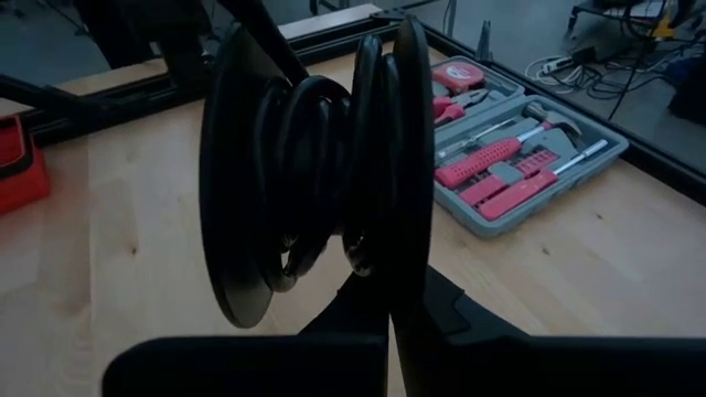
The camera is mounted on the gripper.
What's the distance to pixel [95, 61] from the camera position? 238.9cm
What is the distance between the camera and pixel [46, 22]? 291.4cm
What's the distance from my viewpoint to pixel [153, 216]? 36.1cm
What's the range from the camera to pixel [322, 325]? 6.0cm
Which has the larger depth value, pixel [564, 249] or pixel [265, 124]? pixel [564, 249]
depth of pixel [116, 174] 41.0cm
